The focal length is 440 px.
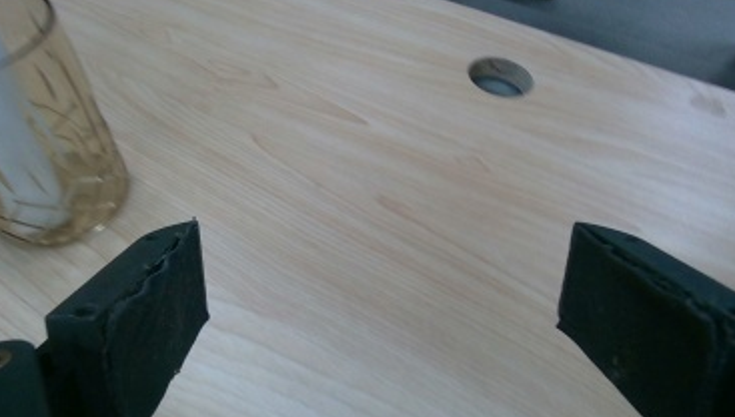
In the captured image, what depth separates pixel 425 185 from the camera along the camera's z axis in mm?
264

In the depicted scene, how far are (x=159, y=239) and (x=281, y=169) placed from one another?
181 millimetres

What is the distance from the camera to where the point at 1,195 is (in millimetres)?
177

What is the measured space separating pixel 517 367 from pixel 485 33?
0.920 ft

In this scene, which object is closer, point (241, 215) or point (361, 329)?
point (361, 329)

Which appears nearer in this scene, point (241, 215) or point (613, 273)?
point (613, 273)

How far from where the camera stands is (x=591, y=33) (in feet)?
4.992

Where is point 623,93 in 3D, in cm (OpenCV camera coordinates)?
(19.3, -8.7, 33.8)

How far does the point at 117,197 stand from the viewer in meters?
0.227

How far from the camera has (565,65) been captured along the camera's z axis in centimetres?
35.5

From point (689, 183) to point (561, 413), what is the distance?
186 millimetres

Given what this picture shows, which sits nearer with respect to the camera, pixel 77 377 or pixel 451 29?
pixel 77 377

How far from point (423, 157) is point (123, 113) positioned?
7.80 inches

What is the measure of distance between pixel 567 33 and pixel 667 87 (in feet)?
4.400

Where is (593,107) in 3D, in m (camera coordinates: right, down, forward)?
(0.164, -0.074, 0.325)

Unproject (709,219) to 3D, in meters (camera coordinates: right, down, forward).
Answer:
(0.205, 0.007, 0.270)

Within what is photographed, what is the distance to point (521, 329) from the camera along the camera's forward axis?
0.703 ft

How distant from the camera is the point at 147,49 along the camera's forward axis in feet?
1.049

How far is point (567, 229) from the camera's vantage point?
255 millimetres

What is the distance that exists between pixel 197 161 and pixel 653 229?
273 mm

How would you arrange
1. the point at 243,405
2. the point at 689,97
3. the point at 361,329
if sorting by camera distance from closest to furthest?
1. the point at 243,405
2. the point at 361,329
3. the point at 689,97

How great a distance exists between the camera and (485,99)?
320 mm

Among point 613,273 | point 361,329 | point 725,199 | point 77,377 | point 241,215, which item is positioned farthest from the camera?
point 725,199
